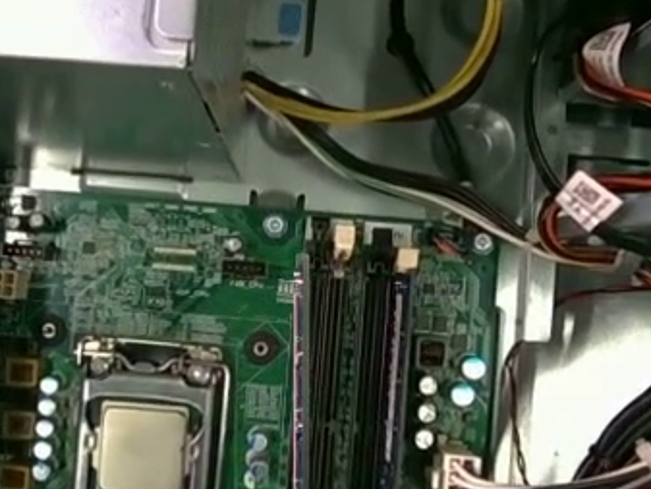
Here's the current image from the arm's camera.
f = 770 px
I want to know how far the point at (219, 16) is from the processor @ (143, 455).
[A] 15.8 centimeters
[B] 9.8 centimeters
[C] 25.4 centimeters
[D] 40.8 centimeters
A
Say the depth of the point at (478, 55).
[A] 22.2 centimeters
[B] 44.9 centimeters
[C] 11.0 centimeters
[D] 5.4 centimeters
A
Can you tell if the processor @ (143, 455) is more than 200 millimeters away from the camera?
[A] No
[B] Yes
B
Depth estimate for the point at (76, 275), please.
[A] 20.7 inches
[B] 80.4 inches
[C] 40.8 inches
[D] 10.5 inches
D
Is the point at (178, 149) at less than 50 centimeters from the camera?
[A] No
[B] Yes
B
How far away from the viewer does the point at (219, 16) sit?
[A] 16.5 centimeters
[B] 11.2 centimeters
A
